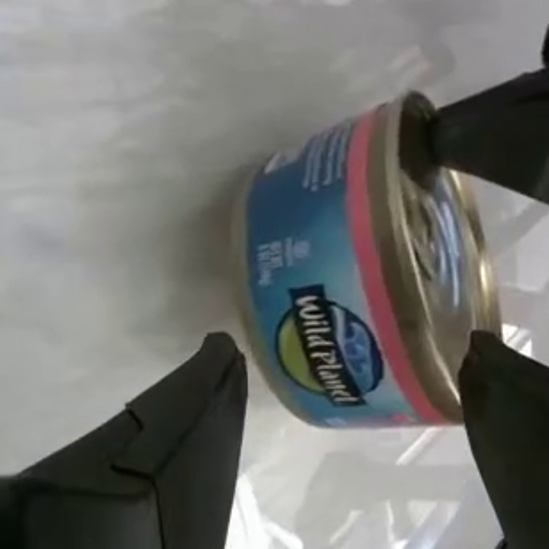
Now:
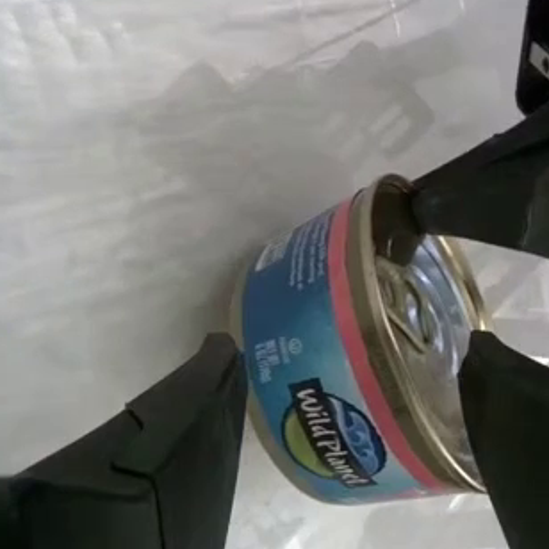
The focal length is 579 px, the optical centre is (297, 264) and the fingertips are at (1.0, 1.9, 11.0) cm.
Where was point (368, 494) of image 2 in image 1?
[354, 415]
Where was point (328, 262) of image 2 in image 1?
[348, 167]
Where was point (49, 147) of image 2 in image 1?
[45, 33]
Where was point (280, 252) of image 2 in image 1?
[294, 155]
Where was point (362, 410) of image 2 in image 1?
[366, 322]
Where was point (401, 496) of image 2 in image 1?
[389, 421]
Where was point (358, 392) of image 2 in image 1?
[364, 303]
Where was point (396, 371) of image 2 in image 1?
[408, 285]
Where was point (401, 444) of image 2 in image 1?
[402, 362]
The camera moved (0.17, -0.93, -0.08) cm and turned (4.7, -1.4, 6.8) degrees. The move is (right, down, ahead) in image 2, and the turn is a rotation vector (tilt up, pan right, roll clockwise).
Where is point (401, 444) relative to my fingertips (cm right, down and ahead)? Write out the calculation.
Match in image 1: (402, 362)
Lens distortion: small
Corrected for the turn = (402, 362) rotated by (-4.7, 1.4, -6.8) degrees = (433, 398)
Parallax in y = 398 - 444 = -46 px
Pixels from centre = 398 - 264 = 134 px
Depth = (focal length * move down - pixels from centre * move ahead) / parallax = (579 * (-0.93) - 134 * (-0.08)) / (-46) = (-538.47 - (-10.72)) / (-46) = -527.75 / (-46) = 11.5 cm
Right of the camera = (x - centre x) * depth / focal length = (401 - 297) * 11.5 / 579 = 2.1 cm
Down from the camera = (y - centre y) * depth / focal length = (444 - 264) * 11.5 / 579 = 3.6 cm
From the fingertips = (right, down, depth) - fingertips = (2.1, 3.6, 11.5) - (1.0, 1.9, 11.0) = (1.1, 1.7, 0.5) cm
Between the fingers? maybe
